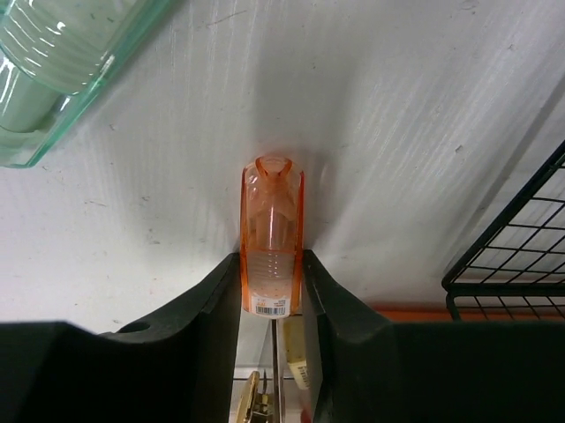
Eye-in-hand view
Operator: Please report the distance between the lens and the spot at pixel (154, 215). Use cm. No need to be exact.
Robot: 13 centimeters.
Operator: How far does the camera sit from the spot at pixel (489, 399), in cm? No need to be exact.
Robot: 3 centimeters.
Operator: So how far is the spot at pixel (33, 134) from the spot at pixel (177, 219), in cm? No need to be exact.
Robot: 5 centimeters.
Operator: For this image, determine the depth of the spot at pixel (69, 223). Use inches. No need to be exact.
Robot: 5 inches.
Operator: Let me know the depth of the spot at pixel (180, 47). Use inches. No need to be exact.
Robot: 4 inches.
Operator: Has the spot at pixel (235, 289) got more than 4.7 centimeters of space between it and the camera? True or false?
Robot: True.
